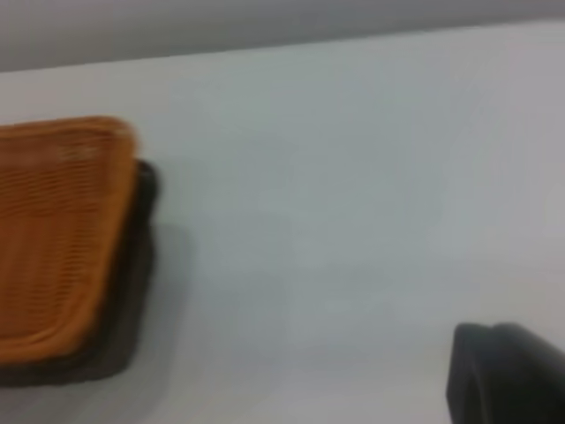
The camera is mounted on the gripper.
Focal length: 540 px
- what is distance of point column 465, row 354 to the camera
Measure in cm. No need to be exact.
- 12 cm.
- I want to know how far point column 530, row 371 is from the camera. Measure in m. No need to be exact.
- 0.10 m.
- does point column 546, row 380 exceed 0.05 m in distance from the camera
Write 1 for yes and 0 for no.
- 1
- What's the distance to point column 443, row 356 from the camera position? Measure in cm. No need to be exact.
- 32 cm.
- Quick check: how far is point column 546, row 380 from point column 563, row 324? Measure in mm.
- 266 mm.
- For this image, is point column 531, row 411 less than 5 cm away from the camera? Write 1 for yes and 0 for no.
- 0
